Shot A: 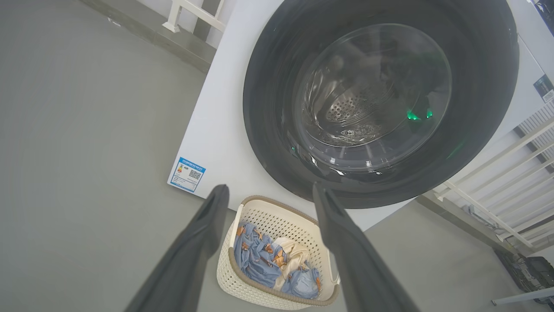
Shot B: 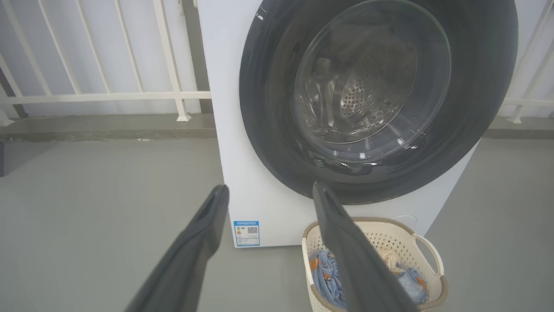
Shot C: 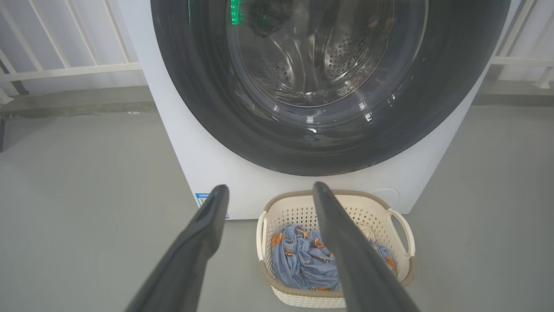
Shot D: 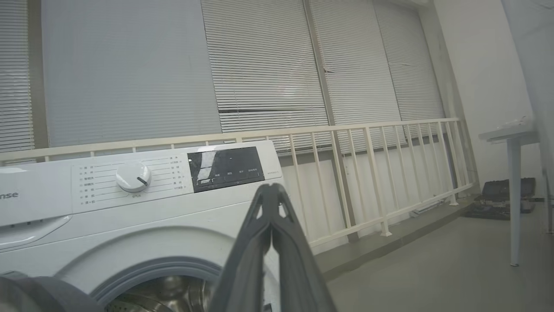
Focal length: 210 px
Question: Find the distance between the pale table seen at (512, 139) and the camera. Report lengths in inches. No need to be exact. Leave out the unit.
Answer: 35

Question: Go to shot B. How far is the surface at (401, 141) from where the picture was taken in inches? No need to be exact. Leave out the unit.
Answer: 18

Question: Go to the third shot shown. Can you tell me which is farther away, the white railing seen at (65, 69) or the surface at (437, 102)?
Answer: white railing seen at (65, 69)

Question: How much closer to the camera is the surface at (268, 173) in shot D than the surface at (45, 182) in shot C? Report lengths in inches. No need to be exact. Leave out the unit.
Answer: 10

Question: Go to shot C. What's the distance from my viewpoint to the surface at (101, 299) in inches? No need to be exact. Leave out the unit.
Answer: 17

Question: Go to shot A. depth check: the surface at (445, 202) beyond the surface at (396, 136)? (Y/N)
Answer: Y

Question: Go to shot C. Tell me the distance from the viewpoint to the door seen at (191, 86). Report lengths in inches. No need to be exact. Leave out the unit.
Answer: 13

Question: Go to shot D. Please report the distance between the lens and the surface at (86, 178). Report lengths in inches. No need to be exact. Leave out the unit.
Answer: 13

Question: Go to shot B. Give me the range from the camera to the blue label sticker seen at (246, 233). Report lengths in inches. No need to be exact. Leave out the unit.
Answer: 22

